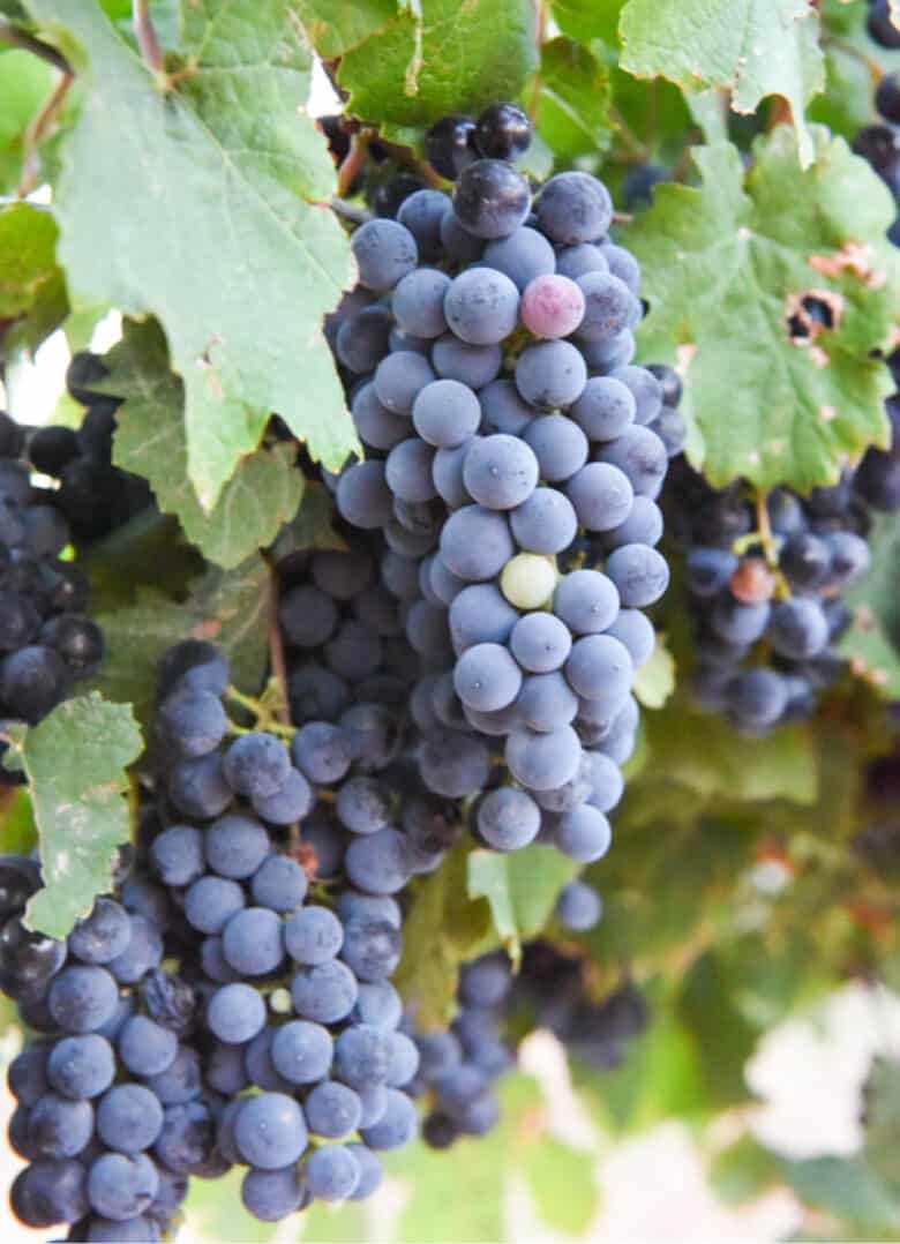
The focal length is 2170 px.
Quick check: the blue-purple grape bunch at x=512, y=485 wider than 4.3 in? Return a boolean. false
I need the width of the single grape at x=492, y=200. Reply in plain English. The single grape at x=492, y=200 is roughly 0.6 in across.
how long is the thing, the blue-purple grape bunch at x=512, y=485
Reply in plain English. The overall length of the blue-purple grape bunch at x=512, y=485 works out to 6.0 in.
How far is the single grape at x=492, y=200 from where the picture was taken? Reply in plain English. The single grape at x=492, y=200 is at a depth of 17.8 in.
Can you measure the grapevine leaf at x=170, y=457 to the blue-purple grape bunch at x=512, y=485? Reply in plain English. Taking depth into account, the grapevine leaf at x=170, y=457 and the blue-purple grape bunch at x=512, y=485 are 3.6 in apart.
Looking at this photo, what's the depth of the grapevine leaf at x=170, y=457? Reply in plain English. The grapevine leaf at x=170, y=457 is at a depth of 19.3 in.
